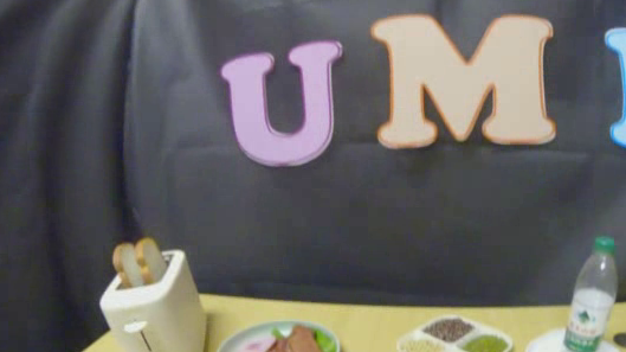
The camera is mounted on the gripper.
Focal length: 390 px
Let me know the depth of pixel (580, 56). Use cm.
Answer:
Around 59.2 cm.
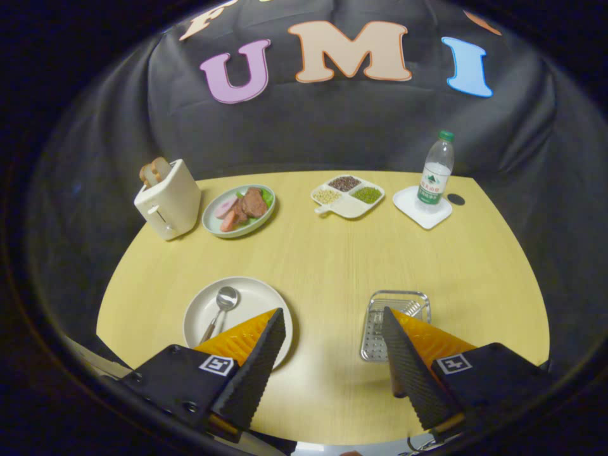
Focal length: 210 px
Let me know the depth of pixel (432, 312). Use cm.
Answer:
Around 27.9 cm.
